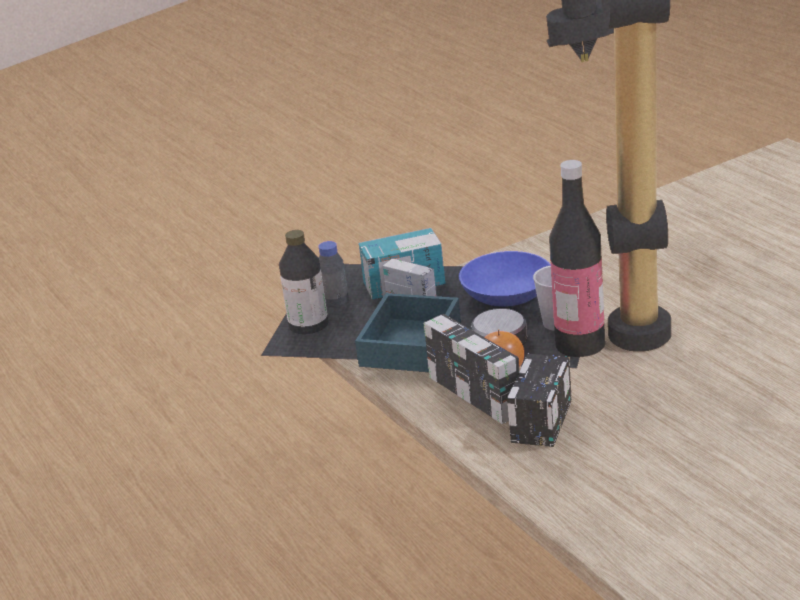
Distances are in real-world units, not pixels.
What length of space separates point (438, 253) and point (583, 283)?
0.35 metres

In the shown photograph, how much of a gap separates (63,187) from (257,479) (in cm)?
178.8

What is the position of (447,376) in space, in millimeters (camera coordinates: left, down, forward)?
(-70, 113, 2128)

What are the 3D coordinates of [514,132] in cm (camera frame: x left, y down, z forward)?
(-35.5, -52.0, 449.0)

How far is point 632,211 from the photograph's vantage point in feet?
6.82

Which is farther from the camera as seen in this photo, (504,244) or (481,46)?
(481,46)

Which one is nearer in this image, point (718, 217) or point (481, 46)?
point (718, 217)

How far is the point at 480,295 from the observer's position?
2302mm

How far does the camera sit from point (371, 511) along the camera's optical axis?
2.89 metres

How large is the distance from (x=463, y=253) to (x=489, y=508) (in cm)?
109.8

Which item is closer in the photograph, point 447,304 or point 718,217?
point 447,304

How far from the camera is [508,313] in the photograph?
88.51 inches

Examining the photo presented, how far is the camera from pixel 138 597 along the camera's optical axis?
2.74 meters

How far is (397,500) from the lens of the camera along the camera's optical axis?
9.565ft

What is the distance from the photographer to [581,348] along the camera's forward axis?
2.17 meters

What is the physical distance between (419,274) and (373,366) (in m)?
0.19

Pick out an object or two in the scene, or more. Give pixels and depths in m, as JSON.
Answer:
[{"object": "box", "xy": [408, 278], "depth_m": 2.329}]

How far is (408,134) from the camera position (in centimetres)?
456.5
